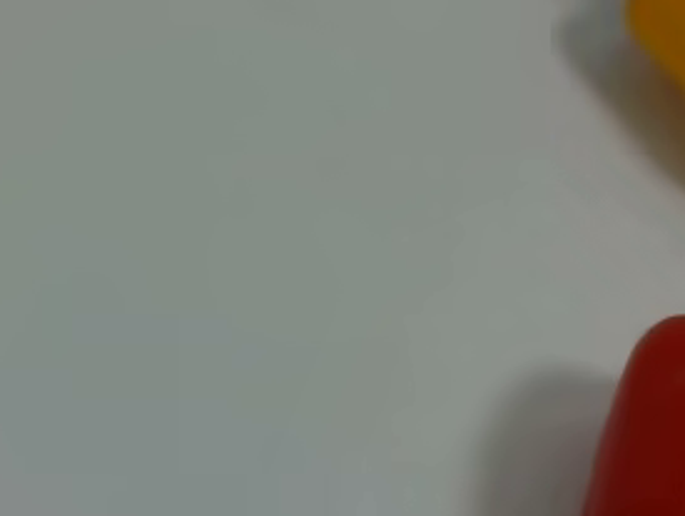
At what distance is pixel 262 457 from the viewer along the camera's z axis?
36.7 centimetres

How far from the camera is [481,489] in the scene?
365 mm

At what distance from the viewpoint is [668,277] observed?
41.4 cm

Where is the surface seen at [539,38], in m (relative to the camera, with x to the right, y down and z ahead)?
(0.061, -0.068, 0.475)

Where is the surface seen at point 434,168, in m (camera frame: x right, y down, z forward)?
(0.026, -0.026, 0.435)

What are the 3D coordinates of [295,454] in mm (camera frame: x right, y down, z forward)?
(-12, 48, 368)

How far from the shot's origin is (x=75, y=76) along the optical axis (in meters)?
0.453

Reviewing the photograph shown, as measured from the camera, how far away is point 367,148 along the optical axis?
439 millimetres

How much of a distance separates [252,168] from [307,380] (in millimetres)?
76

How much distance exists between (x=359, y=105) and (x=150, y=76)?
6.4 cm

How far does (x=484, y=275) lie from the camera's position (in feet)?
1.343

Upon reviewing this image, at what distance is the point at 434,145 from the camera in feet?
1.449

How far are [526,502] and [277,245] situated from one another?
3.93 inches

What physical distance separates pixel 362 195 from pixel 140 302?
0.237 ft

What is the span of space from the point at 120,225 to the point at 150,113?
0.045 m

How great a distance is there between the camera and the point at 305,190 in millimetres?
426

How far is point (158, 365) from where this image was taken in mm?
383

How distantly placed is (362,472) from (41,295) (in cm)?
9.9

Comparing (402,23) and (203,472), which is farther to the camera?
(402,23)

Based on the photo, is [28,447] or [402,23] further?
[402,23]
